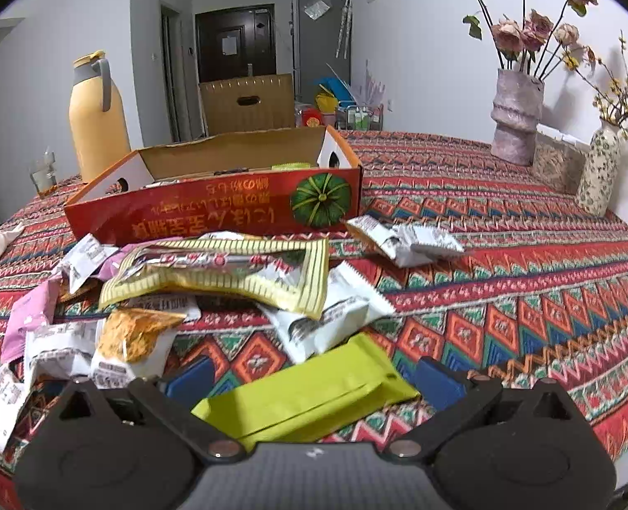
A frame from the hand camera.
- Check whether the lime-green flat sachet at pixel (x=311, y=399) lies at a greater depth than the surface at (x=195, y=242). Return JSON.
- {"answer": false}
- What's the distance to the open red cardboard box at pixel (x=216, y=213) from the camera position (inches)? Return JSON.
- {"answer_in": 11.3}
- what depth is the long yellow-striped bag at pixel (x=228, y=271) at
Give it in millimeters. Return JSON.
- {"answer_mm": 200}
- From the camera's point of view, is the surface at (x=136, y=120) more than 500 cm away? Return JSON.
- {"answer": false}
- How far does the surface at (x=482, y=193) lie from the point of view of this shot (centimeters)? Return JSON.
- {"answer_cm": 42.5}
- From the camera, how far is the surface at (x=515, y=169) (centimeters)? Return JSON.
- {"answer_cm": 57.8}
